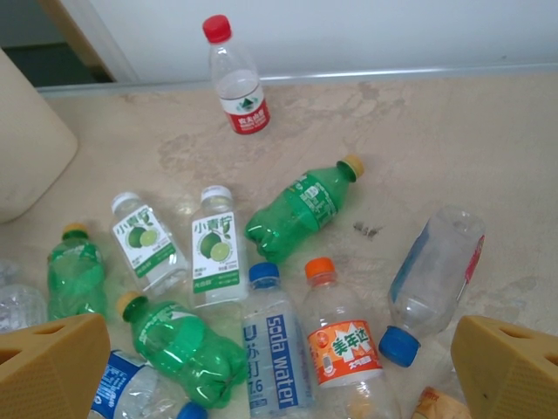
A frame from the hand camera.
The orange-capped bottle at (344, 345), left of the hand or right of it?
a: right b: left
a
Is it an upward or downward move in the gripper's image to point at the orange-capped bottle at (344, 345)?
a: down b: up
a
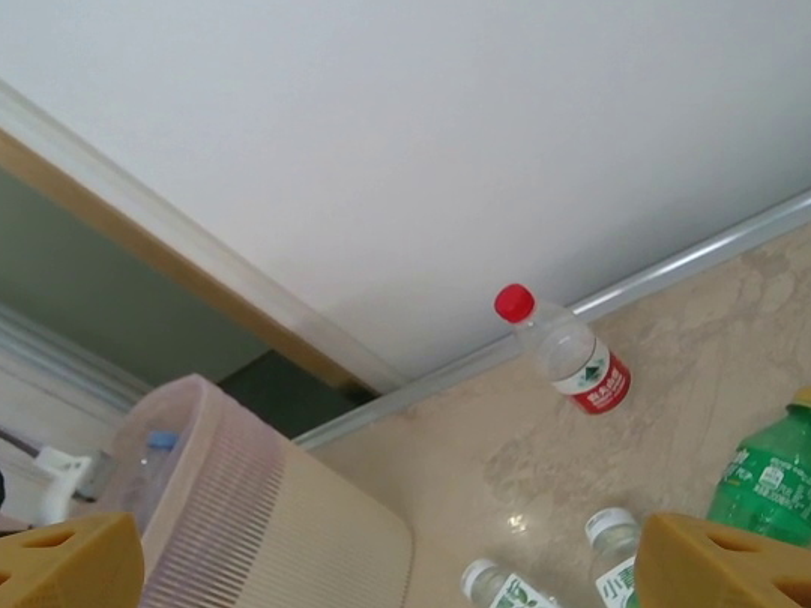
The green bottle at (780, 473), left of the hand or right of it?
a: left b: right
b
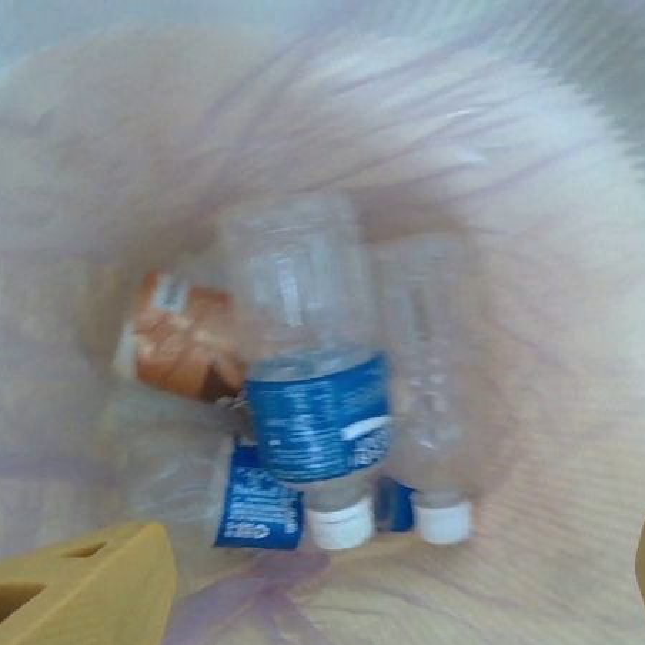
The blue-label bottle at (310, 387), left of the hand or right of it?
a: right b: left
b
